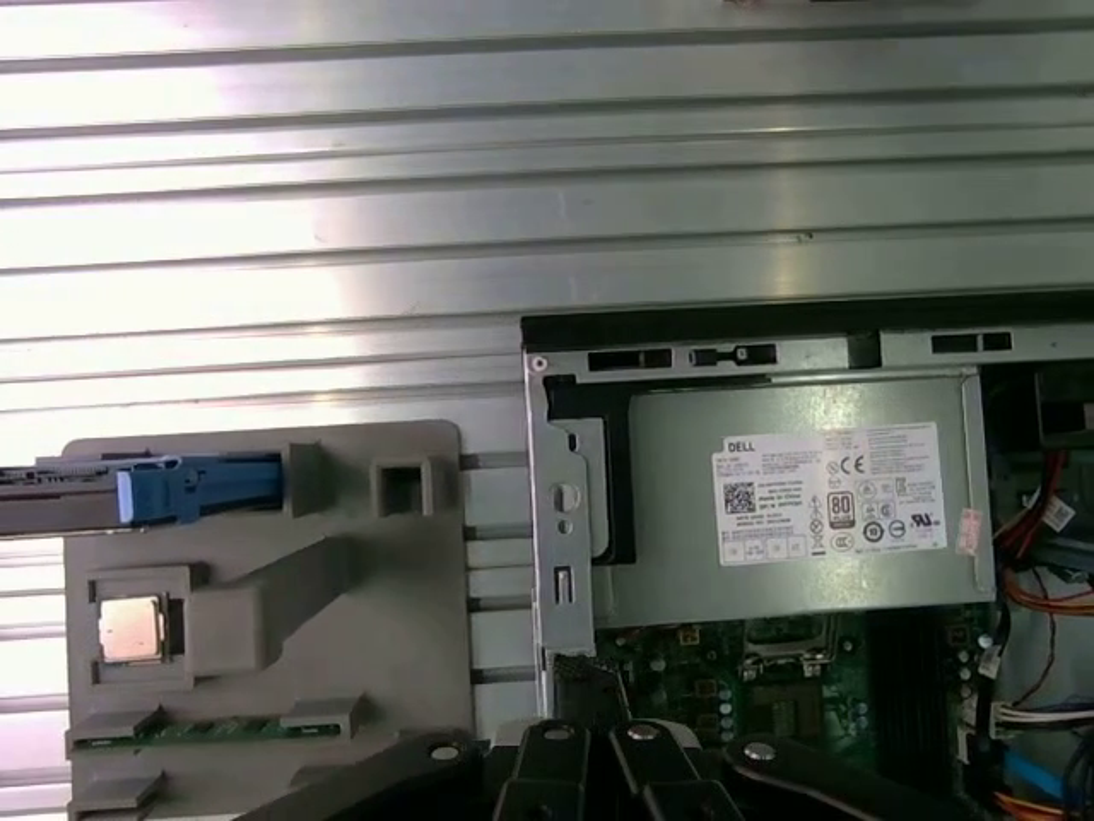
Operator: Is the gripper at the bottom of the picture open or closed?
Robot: The gripper is closed, or very nearly so.
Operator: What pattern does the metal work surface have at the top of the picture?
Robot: Parallel horizontal grooves
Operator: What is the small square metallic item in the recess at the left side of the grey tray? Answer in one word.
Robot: Processor
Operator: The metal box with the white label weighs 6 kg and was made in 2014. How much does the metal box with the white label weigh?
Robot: 6 kg
Operator: depth check: the object at (197, 488) vs the processor chip at (135, 628), which is farther
Robot: The processor chip
